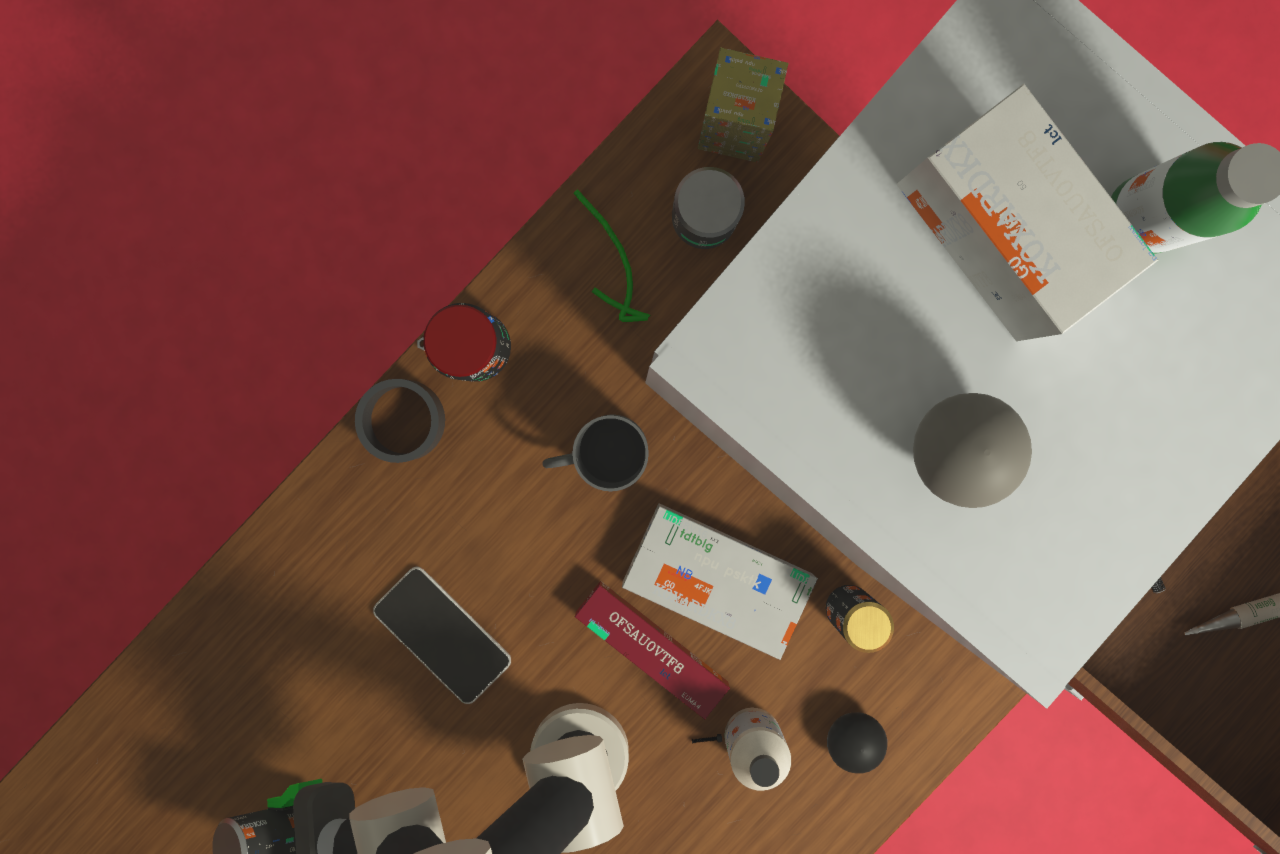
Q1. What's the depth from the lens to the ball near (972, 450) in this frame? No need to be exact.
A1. Roughly 71 centimeters

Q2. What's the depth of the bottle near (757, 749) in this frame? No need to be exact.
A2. Roughly 135 centimeters

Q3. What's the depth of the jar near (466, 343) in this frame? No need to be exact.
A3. Roughly 132 centimeters

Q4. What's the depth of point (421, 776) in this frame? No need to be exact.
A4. Roughly 147 centimeters

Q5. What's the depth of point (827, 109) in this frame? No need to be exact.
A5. Roughly 207 centimeters

